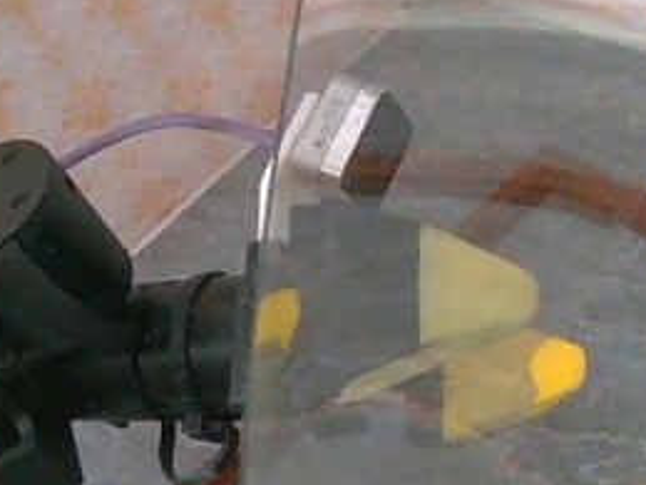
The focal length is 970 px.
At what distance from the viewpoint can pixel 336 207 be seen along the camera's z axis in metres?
0.298

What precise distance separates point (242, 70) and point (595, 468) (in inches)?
19.75

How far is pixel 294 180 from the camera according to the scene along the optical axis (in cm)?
36.3

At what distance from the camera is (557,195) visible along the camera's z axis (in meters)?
0.688

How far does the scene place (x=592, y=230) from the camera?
2.156 feet

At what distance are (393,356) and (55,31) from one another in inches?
22.89

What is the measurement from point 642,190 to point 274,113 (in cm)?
38.9

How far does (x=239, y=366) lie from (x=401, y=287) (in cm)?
9.2

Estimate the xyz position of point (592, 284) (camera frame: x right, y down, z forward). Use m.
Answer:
(0.170, 0.027, 0.630)

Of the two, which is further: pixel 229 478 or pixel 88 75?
pixel 88 75

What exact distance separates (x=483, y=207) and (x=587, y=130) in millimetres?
94

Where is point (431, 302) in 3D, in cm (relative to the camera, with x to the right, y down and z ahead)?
(3.0, 1.7, 27.9)

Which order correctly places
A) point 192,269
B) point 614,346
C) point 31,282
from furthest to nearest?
1. point 192,269
2. point 614,346
3. point 31,282

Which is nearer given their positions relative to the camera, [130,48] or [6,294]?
[6,294]

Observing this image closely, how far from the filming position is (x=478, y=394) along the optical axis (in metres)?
0.388

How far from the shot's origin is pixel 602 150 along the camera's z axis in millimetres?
698

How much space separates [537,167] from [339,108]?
0.372 m

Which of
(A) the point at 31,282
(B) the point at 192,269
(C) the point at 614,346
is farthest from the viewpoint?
(B) the point at 192,269

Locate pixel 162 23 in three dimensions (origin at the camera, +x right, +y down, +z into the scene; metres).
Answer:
(-0.137, -0.185, 0.827)

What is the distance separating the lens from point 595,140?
2.322 feet

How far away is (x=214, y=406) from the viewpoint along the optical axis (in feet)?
1.190

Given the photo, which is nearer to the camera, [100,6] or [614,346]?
[614,346]

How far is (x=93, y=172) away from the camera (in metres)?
0.843
